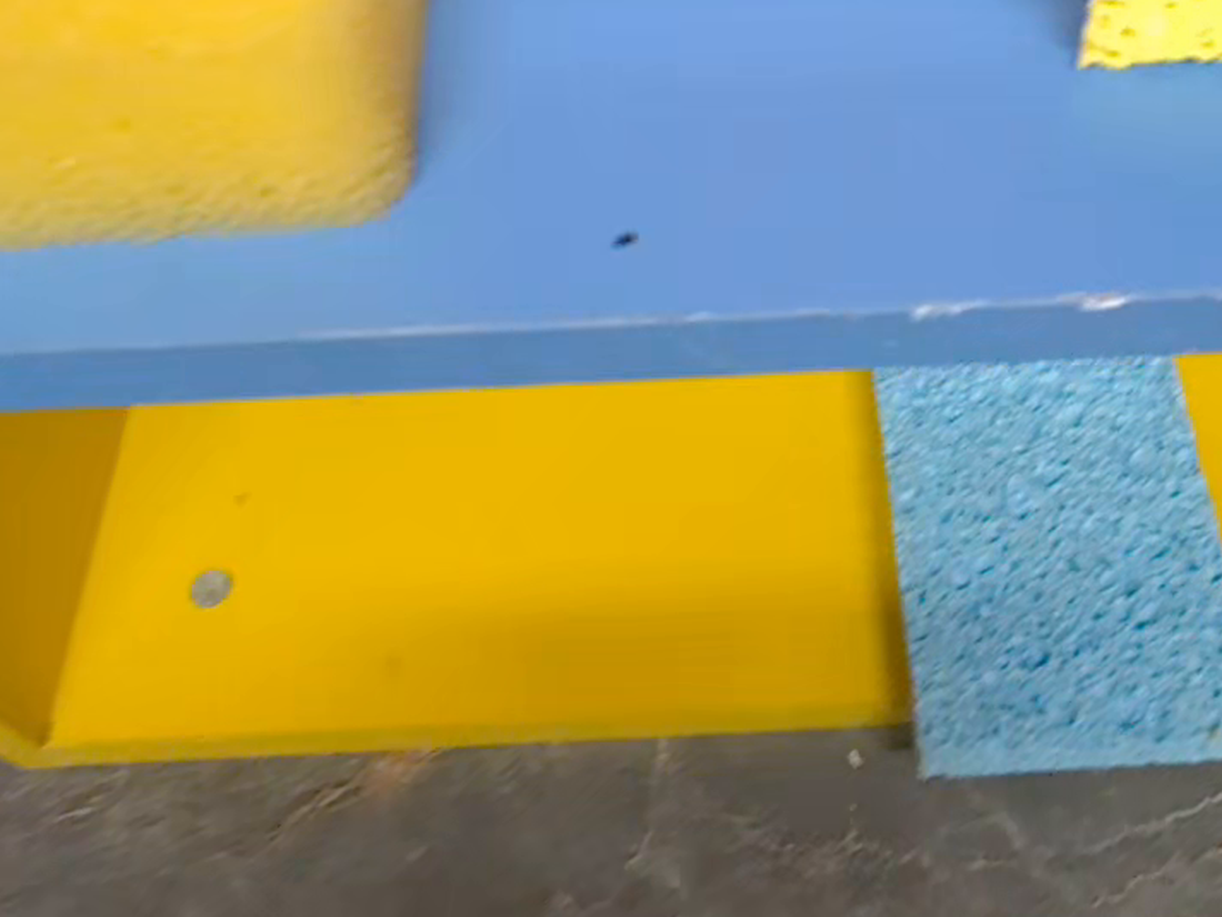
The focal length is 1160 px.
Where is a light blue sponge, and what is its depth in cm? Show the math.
Location: (1056, 539)
Edges: (901, 583), (1221, 546)
Size in the image = sqrt((1221 - 901)^2 + (583 - 546)^2) = 322 px
Physical size ≈ 7.4 cm
Distance from the camera = focal length * physical size / size in the image = 1160 * 7.4 / 322 = 26.7 cm
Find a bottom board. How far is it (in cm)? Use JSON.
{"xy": [566, 561], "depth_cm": 28.2}
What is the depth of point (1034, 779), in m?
0.268
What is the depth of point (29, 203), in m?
0.149
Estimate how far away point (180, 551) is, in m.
0.284
